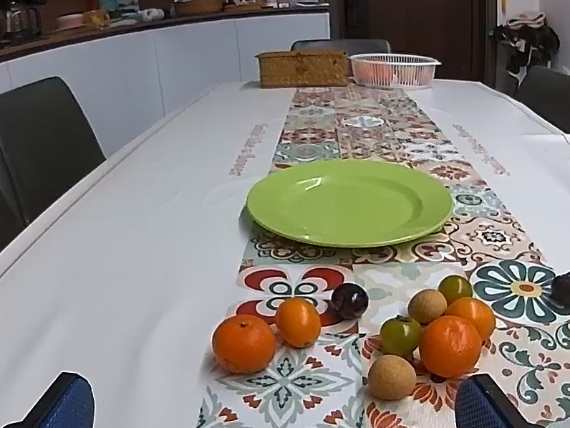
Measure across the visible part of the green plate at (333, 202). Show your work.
Physical size ≈ 21.6 cm
Edge pixels: (247, 200), (452, 206)
Size in the image = √((452 - 247)² + (206 - 200)²) = 205 px
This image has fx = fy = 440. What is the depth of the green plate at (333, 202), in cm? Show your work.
Depth = focal length · physical size / size in the image = 440 · 21.6 / 205 = 46.4 cm
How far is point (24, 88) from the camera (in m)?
1.033
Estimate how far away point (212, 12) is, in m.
2.019
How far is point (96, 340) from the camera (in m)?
0.315
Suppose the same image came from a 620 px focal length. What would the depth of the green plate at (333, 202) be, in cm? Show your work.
Depth = focal length · physical size / size in the image = 620 · 21.6 / 205 = 65.3 cm
